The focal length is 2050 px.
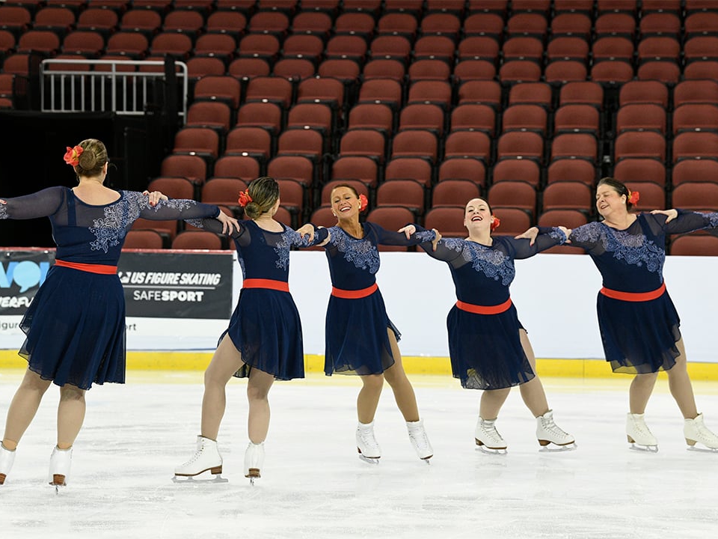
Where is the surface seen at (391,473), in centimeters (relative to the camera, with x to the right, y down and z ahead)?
(15, 94, 942)

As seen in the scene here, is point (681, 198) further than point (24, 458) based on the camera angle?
Yes

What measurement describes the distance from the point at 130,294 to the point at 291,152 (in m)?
4.33

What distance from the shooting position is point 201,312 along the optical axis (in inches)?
704

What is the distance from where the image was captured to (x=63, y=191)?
825 cm

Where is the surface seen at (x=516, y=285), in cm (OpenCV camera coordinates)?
(136, 14, 1769)

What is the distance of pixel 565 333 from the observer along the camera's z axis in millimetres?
17594

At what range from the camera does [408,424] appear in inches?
401

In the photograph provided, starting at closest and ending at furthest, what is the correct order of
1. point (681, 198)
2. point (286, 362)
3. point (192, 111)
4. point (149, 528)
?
point (149, 528) < point (286, 362) < point (681, 198) < point (192, 111)

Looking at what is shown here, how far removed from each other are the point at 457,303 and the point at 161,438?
1767 millimetres

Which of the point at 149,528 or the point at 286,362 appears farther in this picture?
the point at 286,362

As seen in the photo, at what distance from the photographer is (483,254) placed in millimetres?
10524

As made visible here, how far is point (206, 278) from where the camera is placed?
1794 centimetres

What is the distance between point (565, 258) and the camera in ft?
57.8

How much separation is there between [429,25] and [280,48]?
1.95m

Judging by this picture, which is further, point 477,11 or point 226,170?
point 477,11

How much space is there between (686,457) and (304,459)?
198cm

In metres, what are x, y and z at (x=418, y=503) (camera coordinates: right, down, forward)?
(0.24, 0.92, 8.09)

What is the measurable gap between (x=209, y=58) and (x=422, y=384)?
965 centimetres

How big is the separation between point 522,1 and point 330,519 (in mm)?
20364

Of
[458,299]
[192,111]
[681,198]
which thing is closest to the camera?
[458,299]

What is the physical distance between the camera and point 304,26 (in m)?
27.0

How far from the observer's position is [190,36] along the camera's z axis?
26.8 m
